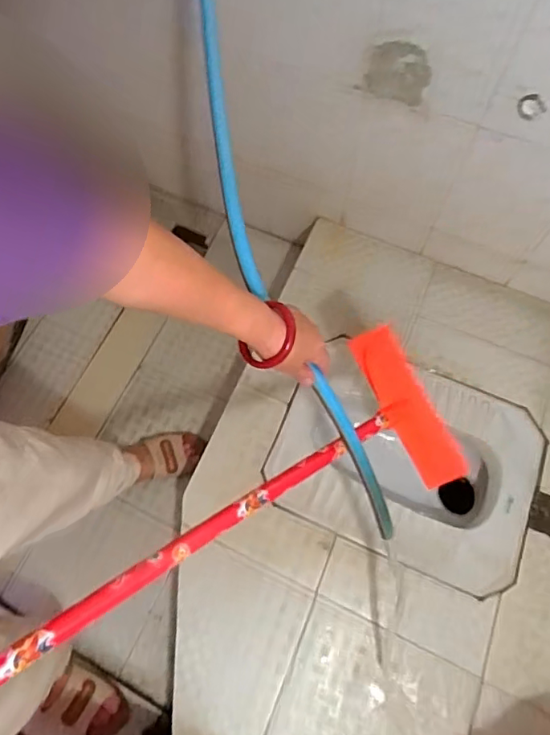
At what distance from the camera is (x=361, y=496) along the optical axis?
106.1 centimetres

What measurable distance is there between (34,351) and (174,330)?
351mm

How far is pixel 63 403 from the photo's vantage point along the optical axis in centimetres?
130.7

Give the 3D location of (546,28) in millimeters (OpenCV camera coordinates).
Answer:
(357, -450, 653)

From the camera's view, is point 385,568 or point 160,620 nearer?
point 385,568

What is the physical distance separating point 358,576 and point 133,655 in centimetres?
47.5

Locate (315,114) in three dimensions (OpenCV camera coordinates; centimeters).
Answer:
(7.7, -48.8, 95.3)

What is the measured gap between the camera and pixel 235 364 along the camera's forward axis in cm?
132.8

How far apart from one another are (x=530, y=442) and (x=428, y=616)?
0.381 m

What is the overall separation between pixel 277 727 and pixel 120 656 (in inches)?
13.71

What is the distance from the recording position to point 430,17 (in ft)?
2.332

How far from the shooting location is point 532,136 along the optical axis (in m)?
0.804

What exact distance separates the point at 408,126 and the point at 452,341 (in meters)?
0.468

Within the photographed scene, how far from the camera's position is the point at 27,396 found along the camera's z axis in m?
1.291

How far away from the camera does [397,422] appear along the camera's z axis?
30.25 inches

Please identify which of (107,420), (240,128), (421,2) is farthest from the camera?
(107,420)

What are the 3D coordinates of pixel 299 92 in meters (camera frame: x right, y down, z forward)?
(0.045, -0.515, 0.921)

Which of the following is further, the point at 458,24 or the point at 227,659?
the point at 227,659

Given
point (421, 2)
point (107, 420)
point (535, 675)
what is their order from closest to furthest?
1. point (421, 2)
2. point (535, 675)
3. point (107, 420)

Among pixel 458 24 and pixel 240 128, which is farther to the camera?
pixel 240 128

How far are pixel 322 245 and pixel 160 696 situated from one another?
0.977 m

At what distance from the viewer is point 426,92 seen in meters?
0.803

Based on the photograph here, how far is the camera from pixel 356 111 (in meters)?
0.896
